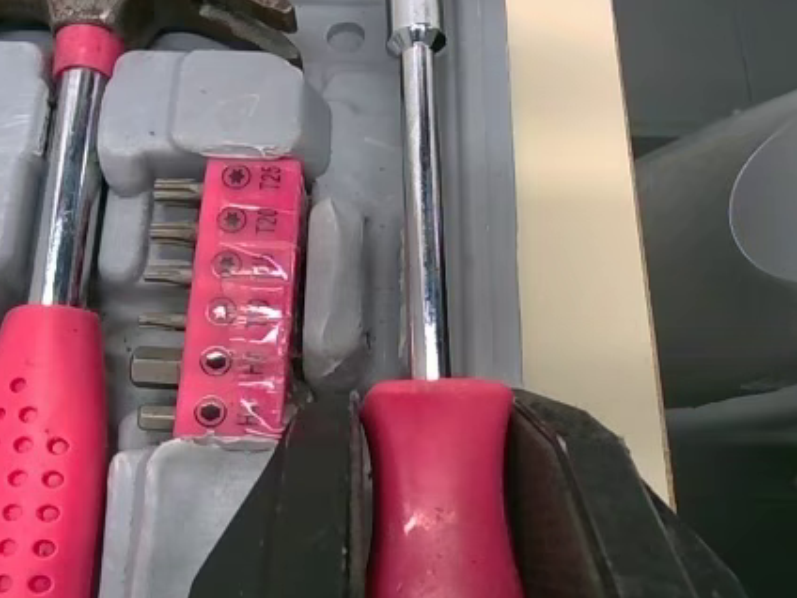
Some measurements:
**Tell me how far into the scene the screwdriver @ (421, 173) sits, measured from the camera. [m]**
approximately 0.111 m

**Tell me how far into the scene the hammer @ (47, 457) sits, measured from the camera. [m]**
approximately 0.103 m

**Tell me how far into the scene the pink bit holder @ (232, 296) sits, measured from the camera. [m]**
approximately 0.112 m

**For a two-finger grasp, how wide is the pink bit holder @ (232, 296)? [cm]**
approximately 1.6 cm

